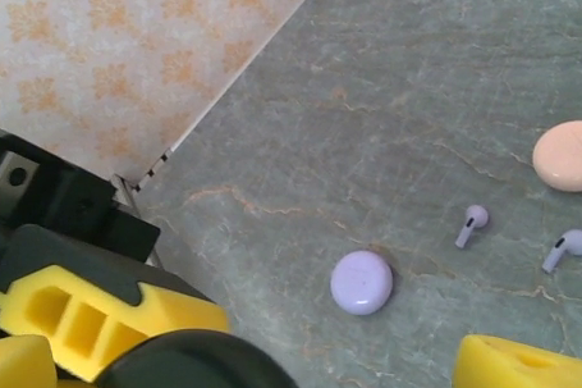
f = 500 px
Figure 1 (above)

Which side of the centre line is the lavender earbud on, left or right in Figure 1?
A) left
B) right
B
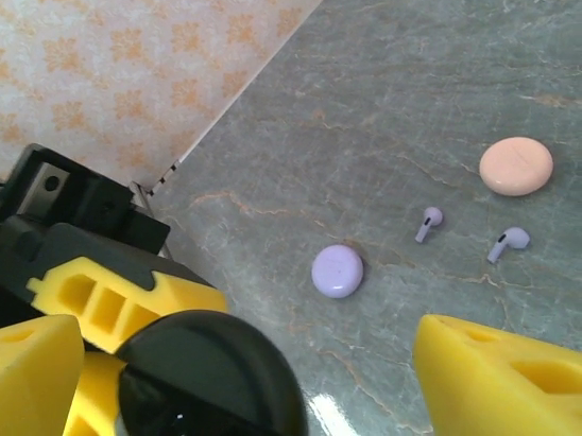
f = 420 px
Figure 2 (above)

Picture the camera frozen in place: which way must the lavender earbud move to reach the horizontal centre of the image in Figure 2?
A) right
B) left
B
